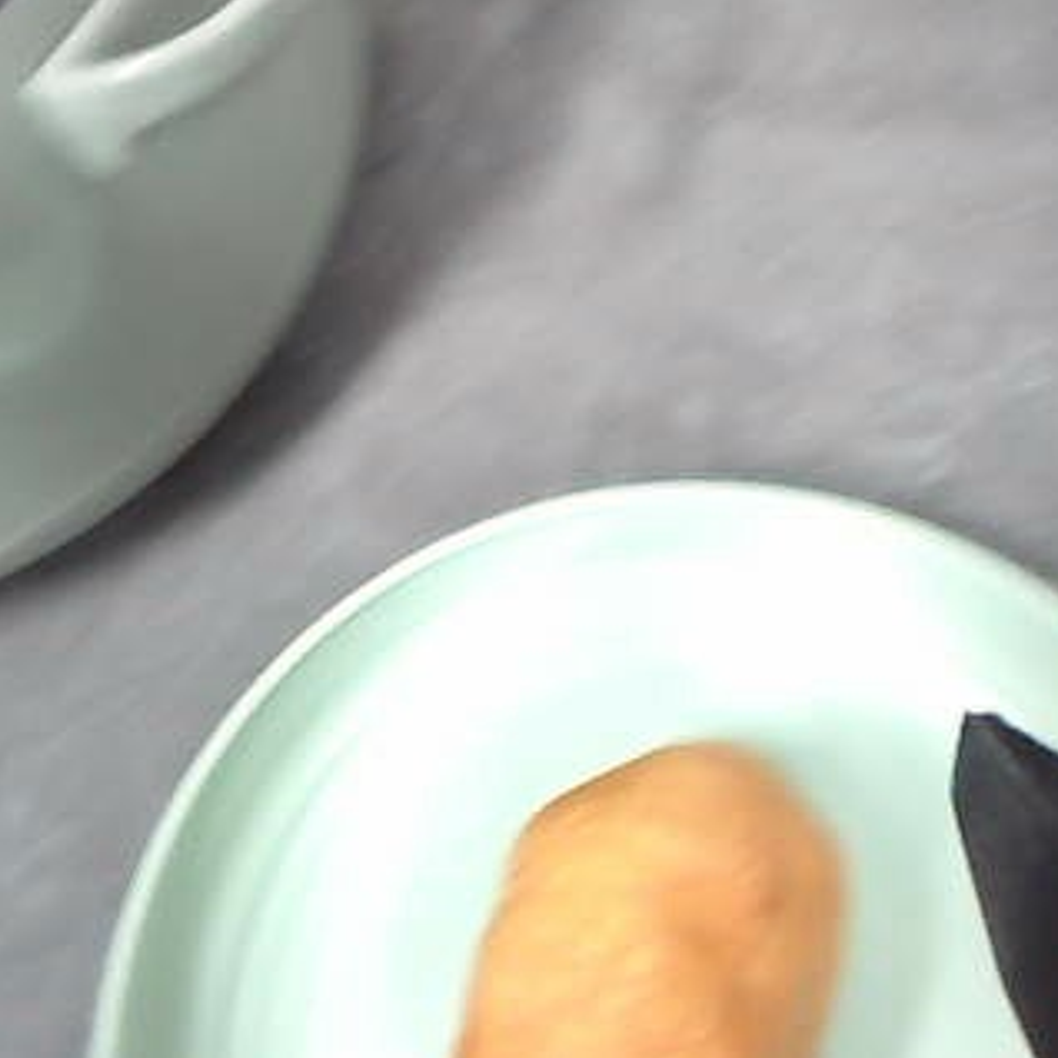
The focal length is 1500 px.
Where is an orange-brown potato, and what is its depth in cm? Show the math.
Location: (660, 953)
Endpoints: (483, 954), (820, 1032)
Size in pixels = sqrt((820 - 483)^2 + (1032 - 954)^2) = 346 px
Real size ≈ 5.1 cm
Depth = focal length * real size / size in pixels = 1500 * 5.1 / 346 = 22.1 cm
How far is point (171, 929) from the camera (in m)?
0.273
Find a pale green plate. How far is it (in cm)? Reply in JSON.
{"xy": [321, 876], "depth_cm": 28.6}
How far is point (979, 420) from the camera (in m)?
0.302
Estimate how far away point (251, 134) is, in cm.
28.3
